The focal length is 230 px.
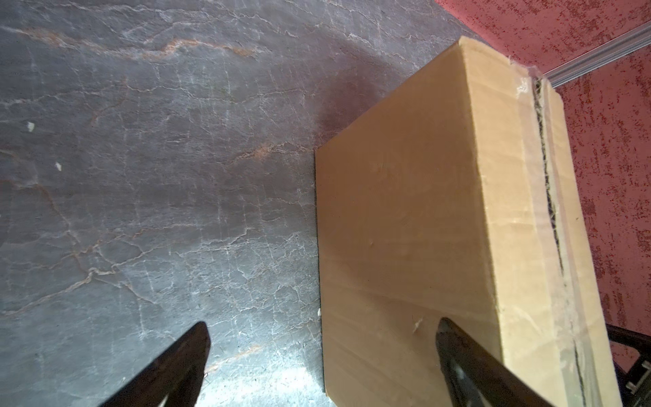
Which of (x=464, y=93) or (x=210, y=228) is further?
(x=210, y=228)

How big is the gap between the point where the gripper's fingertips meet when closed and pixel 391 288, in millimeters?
73

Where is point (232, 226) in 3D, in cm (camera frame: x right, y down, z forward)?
(-8.1, 2.0, 20.5)

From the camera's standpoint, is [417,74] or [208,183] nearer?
[417,74]

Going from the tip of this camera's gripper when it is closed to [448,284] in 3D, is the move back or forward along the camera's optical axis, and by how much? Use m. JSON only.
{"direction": "forward", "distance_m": 0.022}

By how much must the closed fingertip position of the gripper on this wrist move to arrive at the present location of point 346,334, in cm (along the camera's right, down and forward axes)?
(2.0, 5.3, 9.9)

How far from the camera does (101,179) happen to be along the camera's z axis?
0.169 meters

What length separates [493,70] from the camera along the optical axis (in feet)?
0.402

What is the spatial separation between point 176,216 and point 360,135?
0.162 m

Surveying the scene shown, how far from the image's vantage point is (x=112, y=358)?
157 millimetres

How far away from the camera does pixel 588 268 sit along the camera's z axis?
0.467 ft

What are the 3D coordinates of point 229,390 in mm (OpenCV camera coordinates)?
(-76, 143, 186)

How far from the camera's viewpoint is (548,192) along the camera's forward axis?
0.439 ft

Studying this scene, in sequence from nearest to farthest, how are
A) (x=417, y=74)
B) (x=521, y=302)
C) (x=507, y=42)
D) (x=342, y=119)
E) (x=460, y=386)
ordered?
(x=460, y=386) < (x=521, y=302) < (x=417, y=74) < (x=342, y=119) < (x=507, y=42)

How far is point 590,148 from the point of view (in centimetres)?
56.0

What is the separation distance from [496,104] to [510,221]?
57 mm

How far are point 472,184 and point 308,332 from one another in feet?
0.626

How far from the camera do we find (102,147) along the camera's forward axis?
17.2cm

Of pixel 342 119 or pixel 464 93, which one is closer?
pixel 464 93

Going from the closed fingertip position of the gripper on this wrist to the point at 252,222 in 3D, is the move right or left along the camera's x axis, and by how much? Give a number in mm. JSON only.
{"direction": "left", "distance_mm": 65}

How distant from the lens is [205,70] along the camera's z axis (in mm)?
215

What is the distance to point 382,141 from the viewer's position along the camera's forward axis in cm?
16.0

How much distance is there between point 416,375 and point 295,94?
25.6 cm

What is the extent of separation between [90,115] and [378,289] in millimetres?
243

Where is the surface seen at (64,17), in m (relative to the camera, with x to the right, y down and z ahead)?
(-0.195, -0.131, 0.173)

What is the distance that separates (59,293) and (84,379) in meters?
0.055

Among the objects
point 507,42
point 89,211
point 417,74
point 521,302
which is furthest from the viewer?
point 507,42
